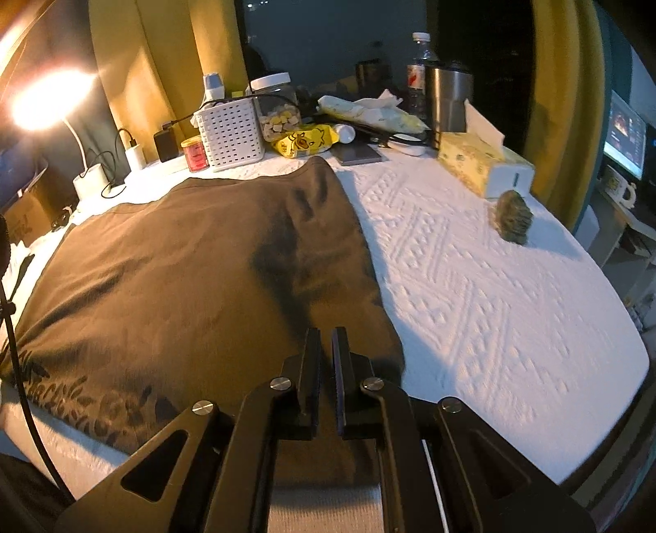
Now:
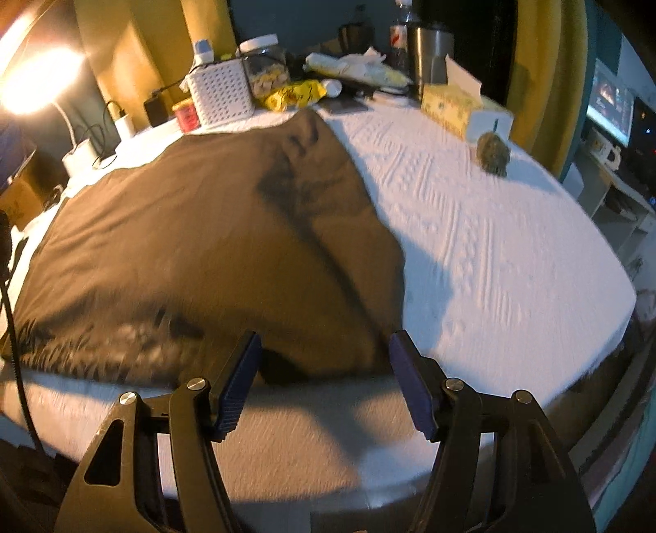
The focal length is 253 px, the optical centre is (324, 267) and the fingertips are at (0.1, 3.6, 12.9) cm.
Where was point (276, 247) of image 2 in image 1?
[266, 340]
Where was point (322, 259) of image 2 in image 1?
[315, 358]
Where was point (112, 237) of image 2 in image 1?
[108, 285]
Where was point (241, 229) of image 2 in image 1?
[232, 310]
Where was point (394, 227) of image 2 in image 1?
[398, 319]
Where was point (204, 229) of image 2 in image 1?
[195, 300]
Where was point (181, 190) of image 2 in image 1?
[178, 246]
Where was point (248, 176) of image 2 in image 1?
[246, 241]
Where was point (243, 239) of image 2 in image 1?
[233, 323]
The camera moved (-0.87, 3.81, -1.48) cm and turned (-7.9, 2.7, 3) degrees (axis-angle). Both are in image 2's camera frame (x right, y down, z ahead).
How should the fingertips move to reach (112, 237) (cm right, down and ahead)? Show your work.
Match in image 1: (108, 285)
Lens distortion: too large to triangulate
Estimated depth ≈ 20.4 cm
Right of the camera ≈ -23.3 cm
Down from the camera ≈ -3.3 cm
From the fingertips = (right, down, depth) − fingertips = (-23.3, -3.3, 20.4) − (0.1, 3.6, 12.9) = (-23.4, -6.9, 7.5) cm
Would the fingertips close on that exact spot? no
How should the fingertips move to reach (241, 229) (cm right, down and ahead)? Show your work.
Match in image 1: (232, 310)
Lens distortion: too large to triangulate
Estimated depth ≈ 17.3 cm
Right of the camera ≈ -6.0 cm
Down from the camera ≈ -2.7 cm
From the fingertips = (right, down, depth) − fingertips = (-6.0, -2.7, 17.3) − (0.1, 3.6, 12.9) = (-6.1, -6.3, 4.4) cm
Would the fingertips close on that exact spot? no
